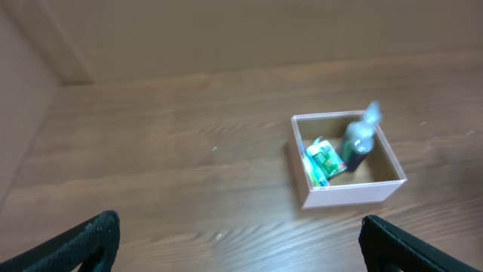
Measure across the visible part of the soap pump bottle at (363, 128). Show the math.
Real size ≈ 16.3 cm
Edge pixels: (347, 167), (375, 101)
Size in the image = √((375 - 347)² + (167 - 101)²) = 72 px
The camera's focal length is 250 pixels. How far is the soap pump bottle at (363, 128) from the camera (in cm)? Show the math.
Depth = focal length × real size / size in the image = 250 × 16.3 / 72 = 56.6 cm
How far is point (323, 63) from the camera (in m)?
0.85
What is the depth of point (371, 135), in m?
0.51
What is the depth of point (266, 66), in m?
0.85
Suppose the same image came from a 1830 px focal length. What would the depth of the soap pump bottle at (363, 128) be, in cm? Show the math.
Depth = focal length × real size / size in the image = 1830 × 16.3 / 72 = 414.3 cm
